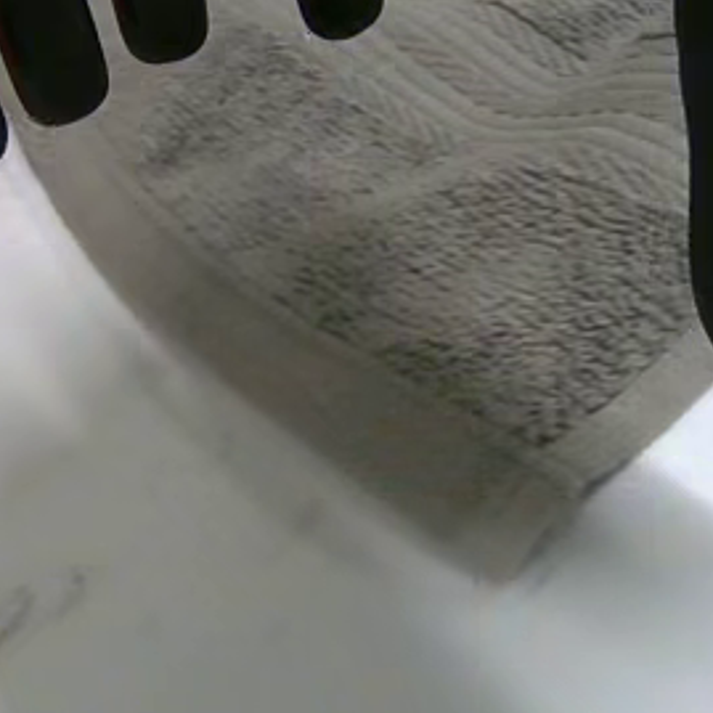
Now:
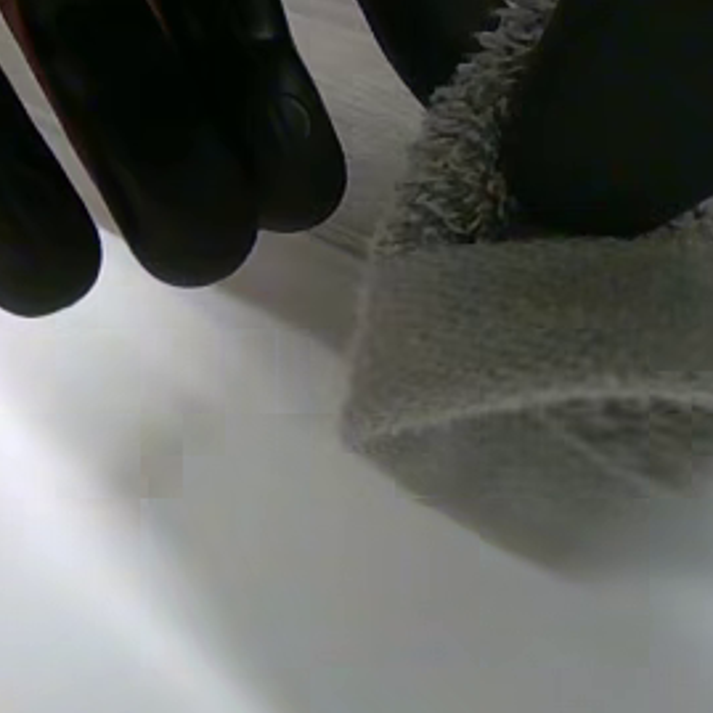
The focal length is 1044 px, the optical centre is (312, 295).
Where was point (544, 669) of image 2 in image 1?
out of view
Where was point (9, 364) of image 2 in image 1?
out of view
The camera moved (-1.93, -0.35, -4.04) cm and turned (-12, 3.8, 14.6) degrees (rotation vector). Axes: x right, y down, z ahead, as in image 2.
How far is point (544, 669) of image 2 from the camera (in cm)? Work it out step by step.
Same point in image 1: out of view, so can't triangulate
Depth: about 17.4 cm
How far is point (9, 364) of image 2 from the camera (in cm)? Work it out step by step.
Same point in image 1: out of view, so can't triangulate
Depth: about 24.4 cm
